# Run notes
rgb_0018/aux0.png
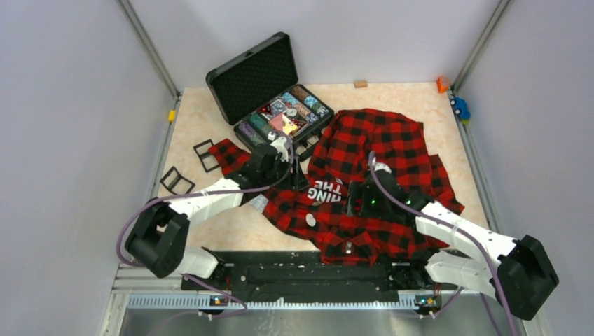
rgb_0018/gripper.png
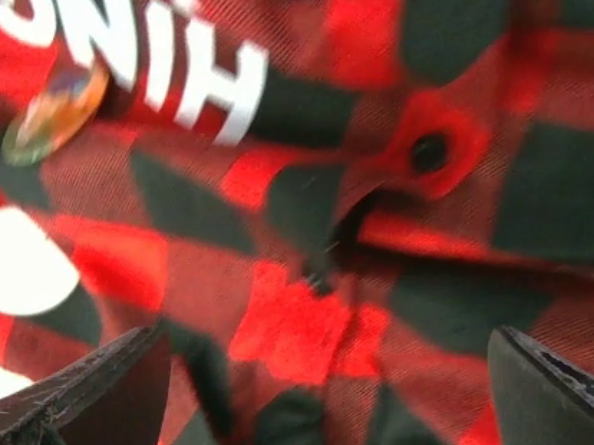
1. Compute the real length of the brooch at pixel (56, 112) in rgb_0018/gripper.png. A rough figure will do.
5 cm
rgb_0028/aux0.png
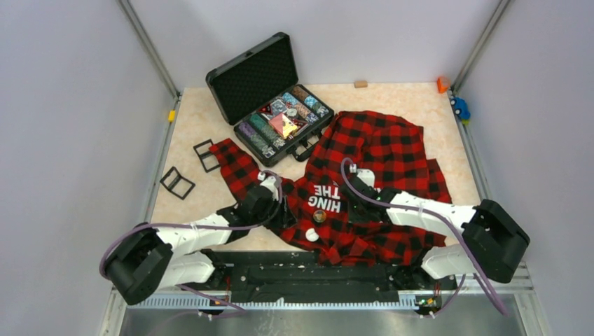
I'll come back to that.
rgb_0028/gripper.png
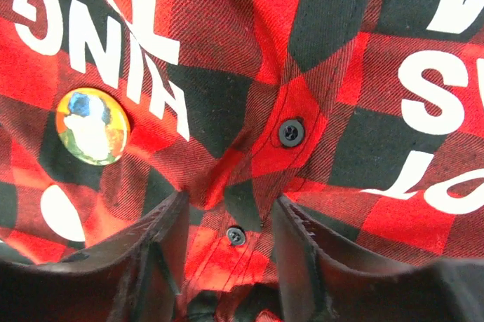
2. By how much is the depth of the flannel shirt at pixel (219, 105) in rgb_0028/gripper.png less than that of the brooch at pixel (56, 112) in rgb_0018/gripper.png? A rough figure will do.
7 cm
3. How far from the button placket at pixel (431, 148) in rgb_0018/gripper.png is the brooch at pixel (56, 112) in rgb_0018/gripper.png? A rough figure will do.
13 cm
